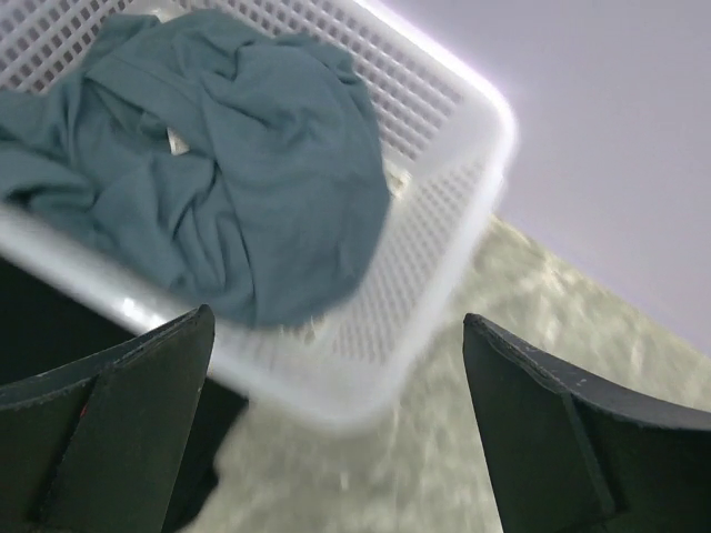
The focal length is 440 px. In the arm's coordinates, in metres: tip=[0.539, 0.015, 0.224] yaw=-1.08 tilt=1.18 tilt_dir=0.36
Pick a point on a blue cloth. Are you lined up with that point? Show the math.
Blue cloth: at (258, 224)
Going straight down, the gripper lands at: (278, 355)
Offset right in the picture ≈ -0.021 m
Offset up in the picture ≈ 0.088 m
Picture right, in the arm's axes = (cos(yaw), sin(yaw)) = (cos(-1.08), sin(-1.08)) = (0.471, -0.882)
Picture up, in the arm's axes = (-sin(yaw), cos(yaw)) = (0.882, 0.471)
Move = offset right · picture right + offset up · picture up = -0.021 · (0.471, -0.882) + 0.088 · (0.882, 0.471) = (0.068, 0.060) m
New position = tip + move = (0.539, 0.015) + (0.068, 0.060) = (0.607, 0.075) m
Distance to move = √(0.068² + 0.060²) = 0.091 m
Lined up (within 0.02 m)? 0.091 ≥ 0.02, so no
